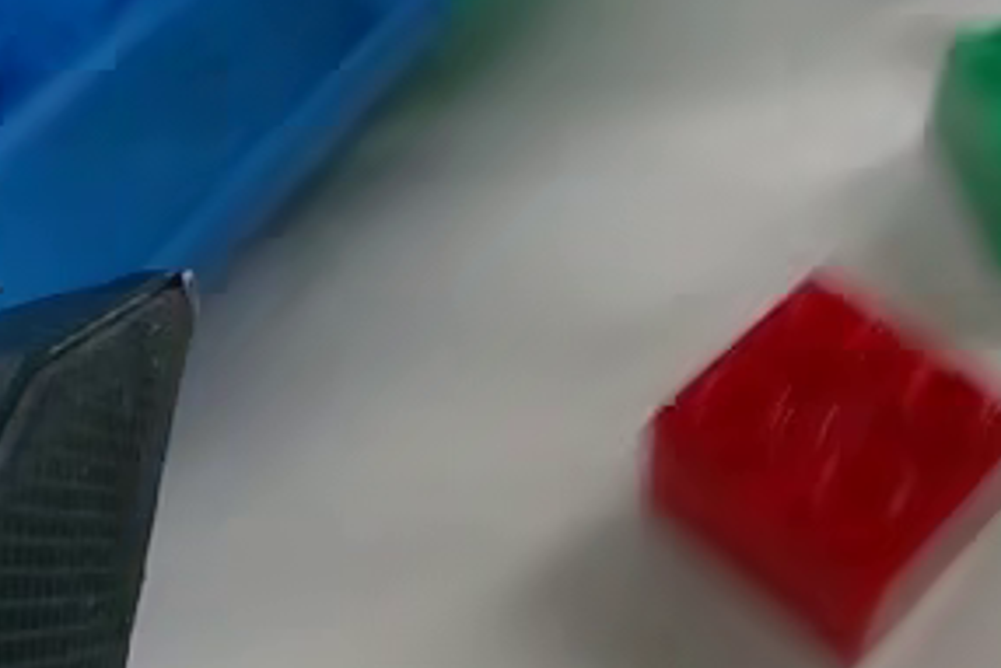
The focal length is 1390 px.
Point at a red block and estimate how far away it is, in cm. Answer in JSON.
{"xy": [831, 456], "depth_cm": 15.5}
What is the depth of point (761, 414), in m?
0.159
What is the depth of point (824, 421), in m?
0.158
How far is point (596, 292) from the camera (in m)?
0.202
